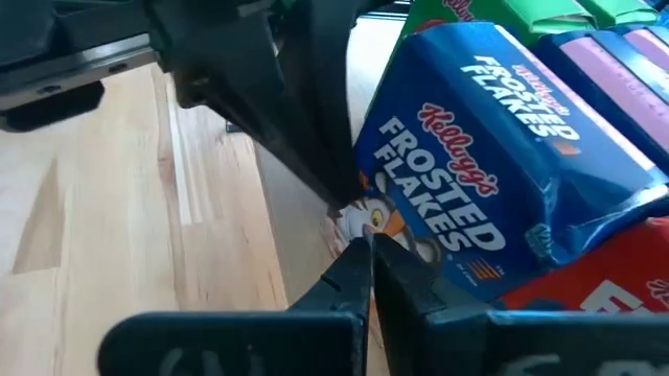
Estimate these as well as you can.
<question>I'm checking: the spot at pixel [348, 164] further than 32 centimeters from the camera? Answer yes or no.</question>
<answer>no</answer>
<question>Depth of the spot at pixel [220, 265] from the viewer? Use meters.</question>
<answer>0.313 meters from the camera.</answer>
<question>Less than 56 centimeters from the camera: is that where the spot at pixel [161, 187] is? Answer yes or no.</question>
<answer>yes</answer>
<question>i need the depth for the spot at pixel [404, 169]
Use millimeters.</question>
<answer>That's 111 millimeters.</answer>
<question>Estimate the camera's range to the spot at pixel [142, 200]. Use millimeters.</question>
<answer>329 millimeters from the camera.</answer>
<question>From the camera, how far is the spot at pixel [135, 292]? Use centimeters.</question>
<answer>The depth is 28.3 centimeters.</answer>
